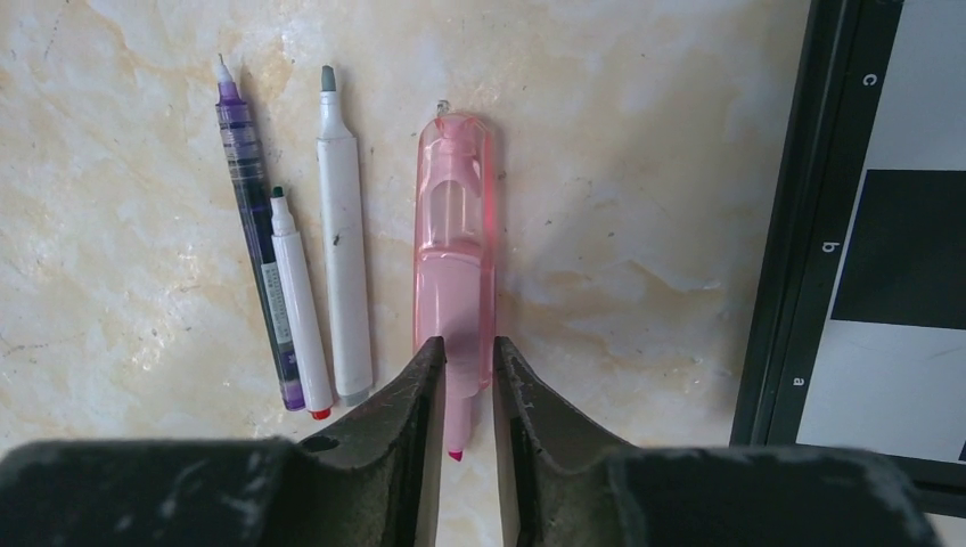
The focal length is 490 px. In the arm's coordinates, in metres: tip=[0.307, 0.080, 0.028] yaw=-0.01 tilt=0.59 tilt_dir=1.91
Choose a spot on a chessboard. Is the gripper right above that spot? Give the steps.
Chessboard: pixel (786, 228)
Where the gripper would land: (473, 338)
Offset right in the image ≈ 0.077 m
Offset up in the image ≈ 0.042 m
Image right, in the arm's axes = (cos(yaw), sin(yaw)) = (cos(-0.01), sin(-0.01)) = (1.000, -0.010)
Image up, in the arm's axes = (-sin(yaw), cos(yaw)) = (0.010, 1.000)
Move = offset right × image right + offset up × image up = 0.077 × (1.000, -0.010) + 0.042 × (0.010, 1.000) = (0.077, 0.041) m
Goal = tip + move = (0.307, 0.080) + (0.077, 0.041) = (0.384, 0.121) m
Length of the move = √(0.077² + 0.041²) = 0.087 m
Lined up (within 0.02 m)? 0.087 ≥ 0.02, so no
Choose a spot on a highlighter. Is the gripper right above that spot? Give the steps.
Highlighter: pixel (456, 262)
Where the gripper would land: (473, 338)
Offset right in the image ≈ -0.005 m
Offset up in the image ≈ 0.024 m
Image right, in the arm's axes = (cos(yaw), sin(yaw)) = (cos(-0.01), sin(-0.01)) = (1.000, -0.010)
Image up, in the arm's axes = (-sin(yaw), cos(yaw)) = (0.010, 1.000)
Move = offset right × image right + offset up × image up = -0.005 × (1.000, -0.010) + 0.024 × (0.010, 1.000) = (-0.005, 0.024) m
Goal = tip + move = (0.307, 0.080) + (-0.005, 0.024) = (0.302, 0.104) m
Length of the move = √((-0.005)² + 0.024²) = 0.025 m
Lined up (within 0.02 m)? 0.025 ≥ 0.02, so no
